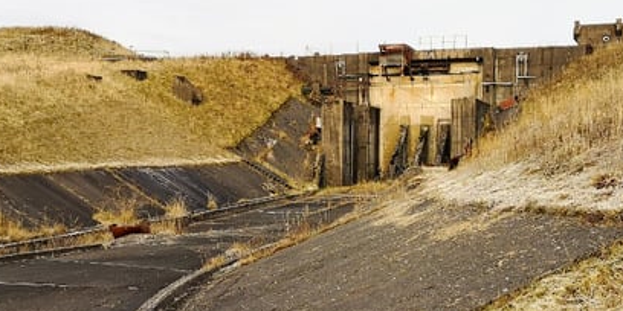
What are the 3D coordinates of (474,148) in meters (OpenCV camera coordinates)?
(3.99, -0.17, 15.97)

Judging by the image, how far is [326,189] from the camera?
29.9m

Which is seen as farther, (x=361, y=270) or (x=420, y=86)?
(x=420, y=86)

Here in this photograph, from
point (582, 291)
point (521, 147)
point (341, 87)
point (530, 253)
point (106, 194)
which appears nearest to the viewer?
point (582, 291)

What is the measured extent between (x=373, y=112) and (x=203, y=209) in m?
12.7

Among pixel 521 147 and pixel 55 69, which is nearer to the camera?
pixel 521 147

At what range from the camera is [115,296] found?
427 inches

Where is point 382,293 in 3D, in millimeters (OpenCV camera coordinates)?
(742, 1443, 6803)

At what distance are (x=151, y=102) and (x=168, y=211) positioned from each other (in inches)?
534

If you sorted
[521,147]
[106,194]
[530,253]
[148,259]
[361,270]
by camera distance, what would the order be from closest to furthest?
[530,253] < [361,270] < [521,147] < [148,259] < [106,194]

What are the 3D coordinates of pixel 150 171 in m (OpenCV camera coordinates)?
(-5.69, 0.57, 23.31)

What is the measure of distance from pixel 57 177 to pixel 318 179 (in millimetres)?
13548

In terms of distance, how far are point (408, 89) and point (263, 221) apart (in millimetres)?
16203

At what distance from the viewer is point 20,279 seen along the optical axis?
12.0 meters

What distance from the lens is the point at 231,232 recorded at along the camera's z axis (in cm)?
1777

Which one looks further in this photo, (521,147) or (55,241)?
(55,241)

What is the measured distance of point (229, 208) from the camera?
2249cm

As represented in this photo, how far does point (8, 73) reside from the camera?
29077mm

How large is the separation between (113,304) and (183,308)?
1.30 metres

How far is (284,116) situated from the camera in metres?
36.9

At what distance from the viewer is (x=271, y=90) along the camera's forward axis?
39.3 m

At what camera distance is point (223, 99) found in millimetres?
36811

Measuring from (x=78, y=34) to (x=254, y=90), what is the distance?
25812mm
